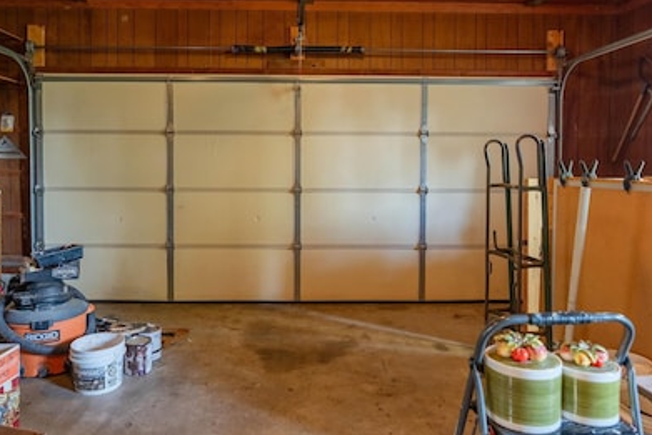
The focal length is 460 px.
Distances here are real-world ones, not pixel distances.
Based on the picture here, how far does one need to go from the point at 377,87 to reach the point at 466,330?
7.27ft

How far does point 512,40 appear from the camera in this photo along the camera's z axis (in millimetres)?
4418

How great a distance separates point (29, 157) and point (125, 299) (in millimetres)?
1574

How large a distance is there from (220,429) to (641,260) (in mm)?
2283

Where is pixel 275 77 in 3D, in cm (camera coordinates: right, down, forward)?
(-47, -129, 414)

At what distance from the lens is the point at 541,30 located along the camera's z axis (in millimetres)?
4426

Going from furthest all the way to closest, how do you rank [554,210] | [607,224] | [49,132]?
[49,132] > [554,210] > [607,224]

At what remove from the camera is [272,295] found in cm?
442

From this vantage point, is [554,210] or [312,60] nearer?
[554,210]

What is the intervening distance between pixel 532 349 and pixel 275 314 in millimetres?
2971

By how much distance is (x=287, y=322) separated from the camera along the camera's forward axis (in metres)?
3.93

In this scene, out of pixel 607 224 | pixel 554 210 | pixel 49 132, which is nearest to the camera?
pixel 607 224

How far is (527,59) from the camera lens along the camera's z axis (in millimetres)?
4465

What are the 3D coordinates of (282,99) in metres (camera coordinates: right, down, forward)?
(-0.41, -1.10, 4.19)

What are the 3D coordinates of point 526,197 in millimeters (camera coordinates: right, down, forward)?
(1395, -157, 3361)

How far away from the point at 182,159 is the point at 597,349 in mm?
3590

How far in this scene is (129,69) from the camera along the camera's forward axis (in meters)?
4.16

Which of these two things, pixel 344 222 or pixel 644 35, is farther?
pixel 344 222

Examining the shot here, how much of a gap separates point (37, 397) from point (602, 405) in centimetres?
270

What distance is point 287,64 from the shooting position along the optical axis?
14.1 feet

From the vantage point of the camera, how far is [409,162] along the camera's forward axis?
4346 millimetres

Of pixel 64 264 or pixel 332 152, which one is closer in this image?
pixel 64 264

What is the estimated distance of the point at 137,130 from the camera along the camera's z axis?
4131 millimetres
